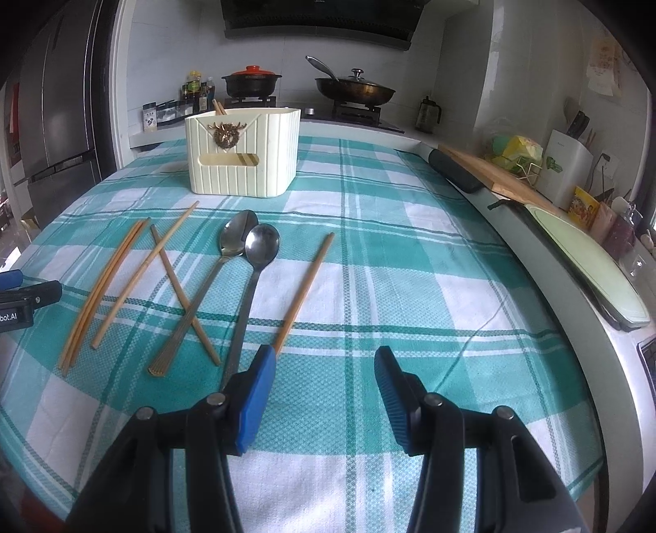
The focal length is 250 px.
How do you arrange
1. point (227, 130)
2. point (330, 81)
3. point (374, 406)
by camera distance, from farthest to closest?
1. point (330, 81)
2. point (227, 130)
3. point (374, 406)

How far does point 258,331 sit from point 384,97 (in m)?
0.986

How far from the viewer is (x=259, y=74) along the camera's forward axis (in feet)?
2.285

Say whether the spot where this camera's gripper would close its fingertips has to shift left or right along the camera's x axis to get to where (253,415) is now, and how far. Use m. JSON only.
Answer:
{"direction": "left", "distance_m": 0.026}

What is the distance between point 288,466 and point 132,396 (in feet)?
0.379

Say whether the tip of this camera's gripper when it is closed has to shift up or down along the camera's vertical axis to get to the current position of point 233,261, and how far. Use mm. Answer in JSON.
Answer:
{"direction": "up", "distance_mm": 59}

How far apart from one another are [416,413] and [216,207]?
34.0cm

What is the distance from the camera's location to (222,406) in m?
0.070

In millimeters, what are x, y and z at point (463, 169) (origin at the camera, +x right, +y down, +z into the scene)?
(298, -244, 436)

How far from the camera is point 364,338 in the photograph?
0.189 metres

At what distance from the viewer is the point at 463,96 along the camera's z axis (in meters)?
0.691

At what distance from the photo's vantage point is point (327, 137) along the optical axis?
26.51 inches

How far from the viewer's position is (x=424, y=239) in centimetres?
30.9

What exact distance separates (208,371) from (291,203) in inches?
10.12

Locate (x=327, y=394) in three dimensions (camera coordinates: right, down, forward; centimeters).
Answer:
(0.2, 7.2, 15.2)

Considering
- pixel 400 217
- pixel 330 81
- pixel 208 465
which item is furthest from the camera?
pixel 330 81

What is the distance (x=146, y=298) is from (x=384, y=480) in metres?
0.231

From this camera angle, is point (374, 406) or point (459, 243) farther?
point (459, 243)

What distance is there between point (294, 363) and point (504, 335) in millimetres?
200

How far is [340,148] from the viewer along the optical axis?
0.619m

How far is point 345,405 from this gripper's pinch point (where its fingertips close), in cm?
4.7

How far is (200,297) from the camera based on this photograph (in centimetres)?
19.5

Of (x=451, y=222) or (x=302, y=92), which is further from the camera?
(x=302, y=92)

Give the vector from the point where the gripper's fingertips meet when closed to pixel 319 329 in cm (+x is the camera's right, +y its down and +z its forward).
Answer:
(-0.4, -0.1, 6.2)

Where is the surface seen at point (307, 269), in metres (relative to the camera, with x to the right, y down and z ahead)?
(-0.016, -0.013, 0.241)

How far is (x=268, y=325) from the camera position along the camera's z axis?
18.8cm

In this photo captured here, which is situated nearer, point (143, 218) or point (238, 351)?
point (238, 351)
